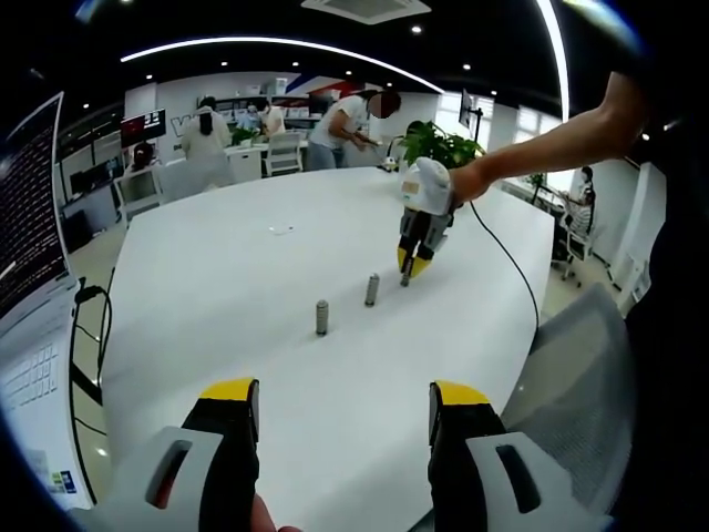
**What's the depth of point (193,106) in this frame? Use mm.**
3260 mm

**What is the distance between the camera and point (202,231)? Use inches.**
21.6 in

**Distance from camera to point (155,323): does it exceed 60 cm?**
no

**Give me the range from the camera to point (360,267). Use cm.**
45.7 cm

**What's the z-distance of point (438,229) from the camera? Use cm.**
33.7 cm

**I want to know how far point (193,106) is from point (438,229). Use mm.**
5902 mm

